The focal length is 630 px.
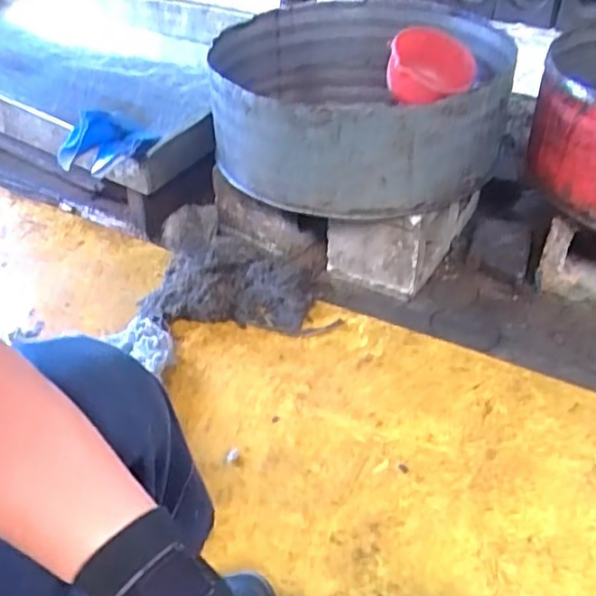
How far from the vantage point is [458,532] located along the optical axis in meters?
0.820

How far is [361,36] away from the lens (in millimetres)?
1409

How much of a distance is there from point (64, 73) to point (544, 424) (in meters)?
1.553

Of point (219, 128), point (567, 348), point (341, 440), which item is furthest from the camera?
point (219, 128)

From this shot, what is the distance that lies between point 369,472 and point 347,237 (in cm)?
42.5

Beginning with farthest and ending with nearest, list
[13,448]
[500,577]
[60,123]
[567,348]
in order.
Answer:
[60,123] → [567,348] → [500,577] → [13,448]

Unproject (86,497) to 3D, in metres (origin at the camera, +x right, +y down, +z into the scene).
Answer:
(-0.104, 0.098, 0.307)

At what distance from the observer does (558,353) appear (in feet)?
3.445

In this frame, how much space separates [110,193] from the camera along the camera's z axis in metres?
1.419

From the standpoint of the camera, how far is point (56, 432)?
319 millimetres

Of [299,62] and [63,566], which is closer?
[63,566]

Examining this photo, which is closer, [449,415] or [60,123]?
[449,415]

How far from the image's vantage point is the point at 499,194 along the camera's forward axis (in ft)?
4.534

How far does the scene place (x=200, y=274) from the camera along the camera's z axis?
1.154m

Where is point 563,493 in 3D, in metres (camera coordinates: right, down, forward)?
(0.359, 0.265, 0.852)

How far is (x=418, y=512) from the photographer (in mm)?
846

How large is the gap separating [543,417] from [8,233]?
1.145 meters

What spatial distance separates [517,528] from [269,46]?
1.068 metres

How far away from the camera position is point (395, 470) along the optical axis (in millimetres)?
895

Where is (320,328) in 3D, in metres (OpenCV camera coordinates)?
(0.039, 0.053, 1.108)

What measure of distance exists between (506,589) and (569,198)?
60.0 centimetres

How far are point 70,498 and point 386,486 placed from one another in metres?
0.642

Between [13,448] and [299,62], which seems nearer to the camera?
[13,448]
